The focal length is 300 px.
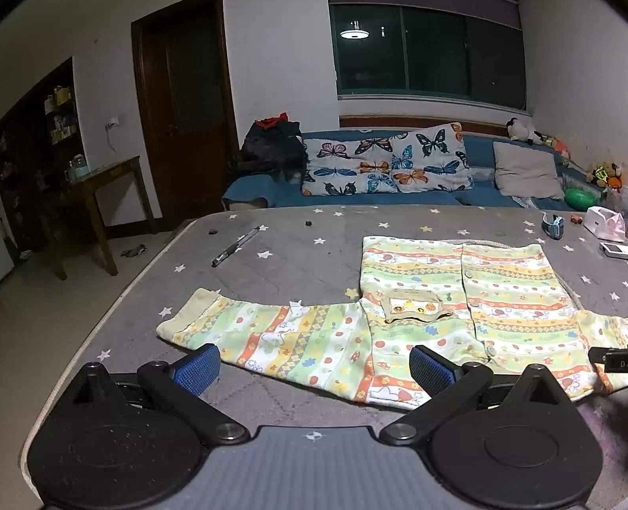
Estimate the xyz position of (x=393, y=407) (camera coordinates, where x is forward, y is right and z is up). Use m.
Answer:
(0.231, 0.071, -0.134)

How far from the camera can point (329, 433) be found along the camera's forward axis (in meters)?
0.058

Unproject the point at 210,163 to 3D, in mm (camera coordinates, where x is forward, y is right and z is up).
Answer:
(2260, -852, 769)

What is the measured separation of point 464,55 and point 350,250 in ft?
9.773

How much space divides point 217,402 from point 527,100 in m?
3.570

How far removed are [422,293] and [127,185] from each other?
2.800m

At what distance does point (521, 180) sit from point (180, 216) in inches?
110.75

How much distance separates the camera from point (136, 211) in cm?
245.0

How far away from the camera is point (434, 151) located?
5.912ft

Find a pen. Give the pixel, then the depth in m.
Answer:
(234,246), 0.528 m

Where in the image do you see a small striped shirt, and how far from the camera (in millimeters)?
(464, 286), 368 millimeters

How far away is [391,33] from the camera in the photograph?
7.035 feet

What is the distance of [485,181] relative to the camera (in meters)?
1.878

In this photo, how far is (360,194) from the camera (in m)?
1.740

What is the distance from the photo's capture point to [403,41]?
2172 mm

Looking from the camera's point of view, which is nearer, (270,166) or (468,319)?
(468,319)

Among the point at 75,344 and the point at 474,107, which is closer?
the point at 75,344

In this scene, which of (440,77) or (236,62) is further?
(440,77)

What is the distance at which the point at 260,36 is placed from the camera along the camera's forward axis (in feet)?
5.615
